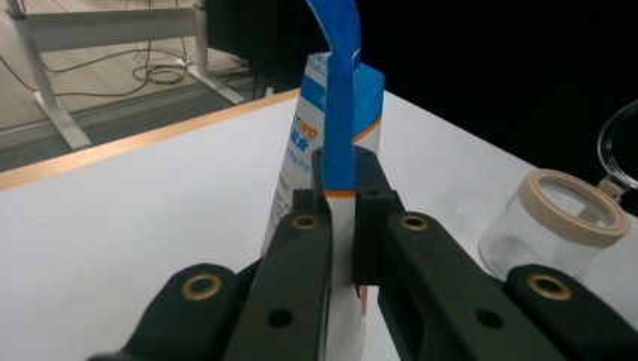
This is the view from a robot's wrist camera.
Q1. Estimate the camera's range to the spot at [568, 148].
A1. Depth: 106.2 cm.

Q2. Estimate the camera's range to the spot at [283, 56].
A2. Depth: 186.7 cm.

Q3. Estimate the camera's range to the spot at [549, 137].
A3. Depth: 108.8 cm.

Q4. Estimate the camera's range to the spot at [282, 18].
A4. Depth: 174.3 cm.

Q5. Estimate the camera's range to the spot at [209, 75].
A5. Depth: 200.6 cm.

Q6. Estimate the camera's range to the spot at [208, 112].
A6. Depth: 171.9 cm.

